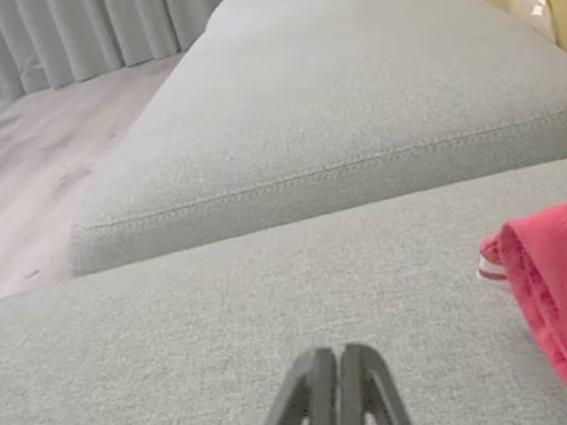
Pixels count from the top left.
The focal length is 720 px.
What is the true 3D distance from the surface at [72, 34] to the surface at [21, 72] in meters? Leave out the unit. 0.35
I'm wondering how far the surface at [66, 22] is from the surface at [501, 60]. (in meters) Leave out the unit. 3.46
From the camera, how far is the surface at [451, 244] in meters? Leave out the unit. 0.36
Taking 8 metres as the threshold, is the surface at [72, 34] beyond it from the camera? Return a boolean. False
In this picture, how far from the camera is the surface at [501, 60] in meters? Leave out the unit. 0.75
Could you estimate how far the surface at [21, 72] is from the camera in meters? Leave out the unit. 3.96
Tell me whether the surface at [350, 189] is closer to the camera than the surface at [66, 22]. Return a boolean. True
